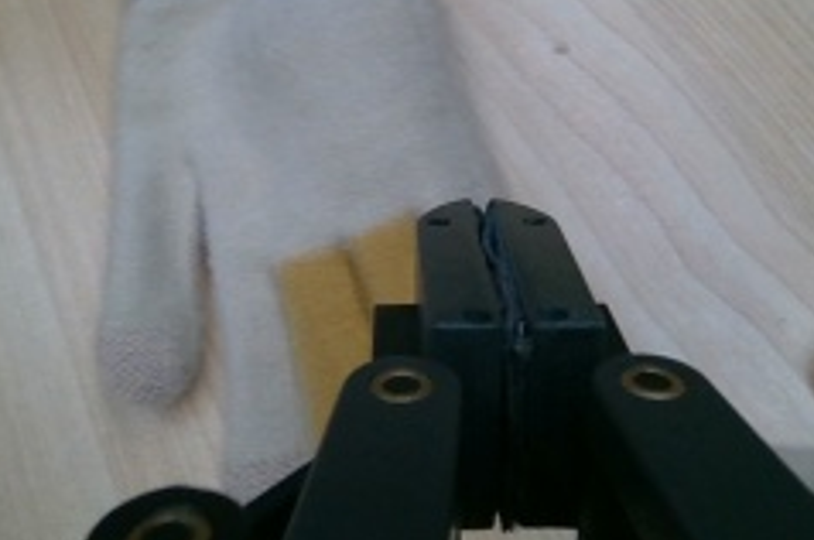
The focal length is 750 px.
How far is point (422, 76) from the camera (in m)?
0.181
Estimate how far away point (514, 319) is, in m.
0.078
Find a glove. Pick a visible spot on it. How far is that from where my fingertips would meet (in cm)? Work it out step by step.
Where the fingertips would meet: at (474, 251), depth ≈ 11.2 cm
Glove: at (299, 135), depth ≈ 18.5 cm
Forward = object depth − fingertip depth = 18.5 − 11.2 = 7.3 cm
Right of the fingertips ≈ -3.8 cm
Down from the fingertips ≈ -2.5 cm
Distance = √(forward² + right² + down²) = √(7.3² + (-3.8)² + (-2.5)²) = 8.6 cm
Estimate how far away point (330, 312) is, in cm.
16.8
